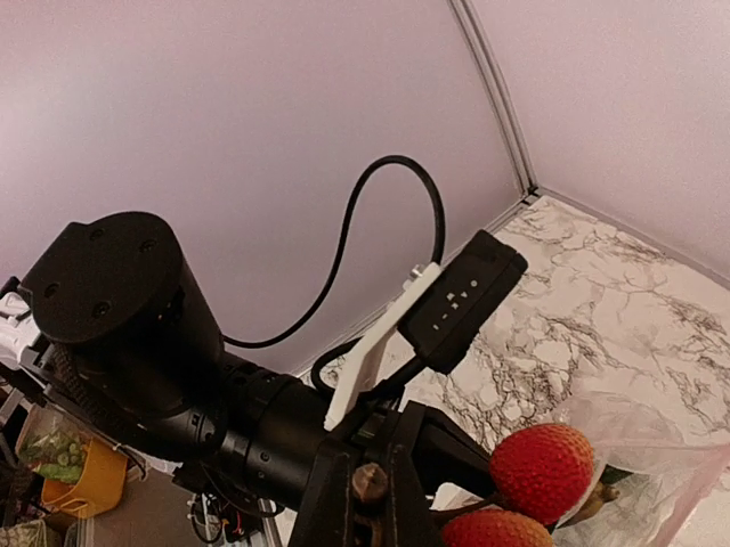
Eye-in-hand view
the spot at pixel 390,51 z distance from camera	57.3 cm.
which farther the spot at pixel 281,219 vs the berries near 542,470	The spot at pixel 281,219.
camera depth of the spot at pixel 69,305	10.0 cm.
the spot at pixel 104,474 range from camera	63.7 cm.
